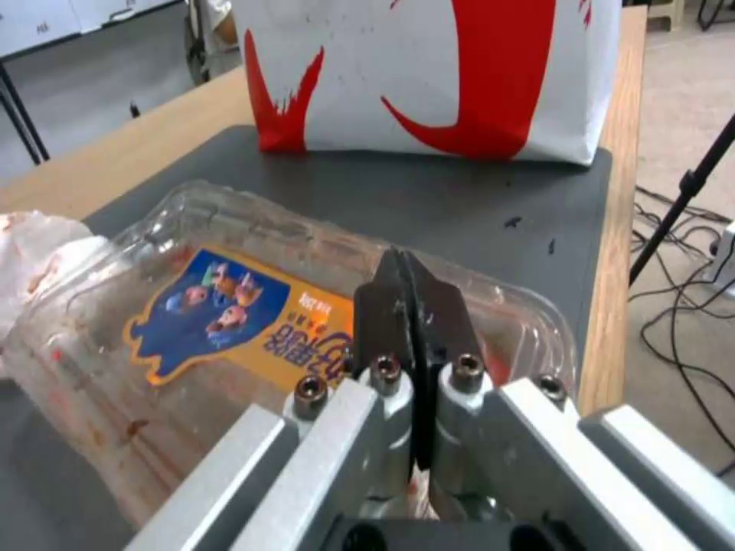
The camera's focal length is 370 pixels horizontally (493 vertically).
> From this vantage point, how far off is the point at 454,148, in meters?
0.260 m.
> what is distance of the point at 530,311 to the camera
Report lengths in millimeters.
165 mm.
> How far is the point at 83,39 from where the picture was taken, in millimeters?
2413 mm.
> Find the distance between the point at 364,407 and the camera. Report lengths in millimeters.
77 mm.
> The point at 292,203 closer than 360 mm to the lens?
Yes.
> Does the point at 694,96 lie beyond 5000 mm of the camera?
No.
